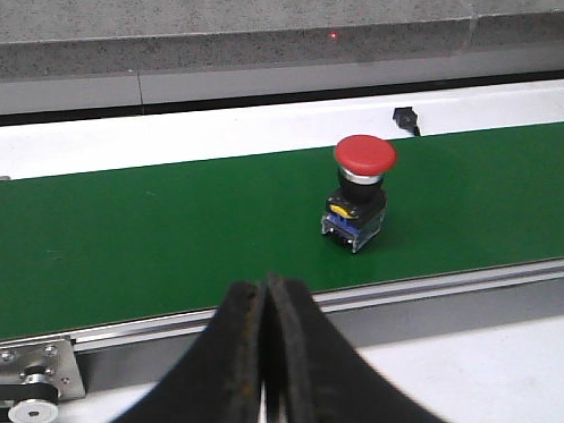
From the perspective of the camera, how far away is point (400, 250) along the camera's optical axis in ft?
1.284

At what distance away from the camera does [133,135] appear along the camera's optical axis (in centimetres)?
58.8

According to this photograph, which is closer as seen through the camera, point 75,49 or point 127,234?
point 127,234

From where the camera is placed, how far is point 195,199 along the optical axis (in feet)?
1.382

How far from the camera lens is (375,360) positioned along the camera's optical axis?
410mm

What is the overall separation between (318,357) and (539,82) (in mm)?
723

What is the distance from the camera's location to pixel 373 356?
1.354 ft

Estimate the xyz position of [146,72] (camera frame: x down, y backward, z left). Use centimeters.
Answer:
(-14.9, -58.4, 14.4)

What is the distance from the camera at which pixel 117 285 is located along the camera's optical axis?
359 mm

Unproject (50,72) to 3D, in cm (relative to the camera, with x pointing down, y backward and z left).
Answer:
(-14.2, -55.5, 23.5)

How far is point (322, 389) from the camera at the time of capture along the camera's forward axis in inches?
2.95

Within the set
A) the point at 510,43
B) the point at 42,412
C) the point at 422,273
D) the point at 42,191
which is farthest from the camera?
the point at 510,43

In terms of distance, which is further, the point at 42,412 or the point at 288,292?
the point at 42,412

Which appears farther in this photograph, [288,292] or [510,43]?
[510,43]

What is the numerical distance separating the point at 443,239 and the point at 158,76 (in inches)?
14.03

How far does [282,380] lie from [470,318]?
1.244 ft

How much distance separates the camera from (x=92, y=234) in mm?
390

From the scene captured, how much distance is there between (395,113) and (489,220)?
24.4cm

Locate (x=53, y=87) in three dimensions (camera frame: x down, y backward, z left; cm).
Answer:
(-13.0, -57.7, 24.1)

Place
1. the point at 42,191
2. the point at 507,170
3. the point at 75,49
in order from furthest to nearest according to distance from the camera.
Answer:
1. the point at 75,49
2. the point at 507,170
3. the point at 42,191

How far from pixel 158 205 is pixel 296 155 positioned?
0.405ft

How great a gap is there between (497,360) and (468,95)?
368mm

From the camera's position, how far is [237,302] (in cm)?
10.8
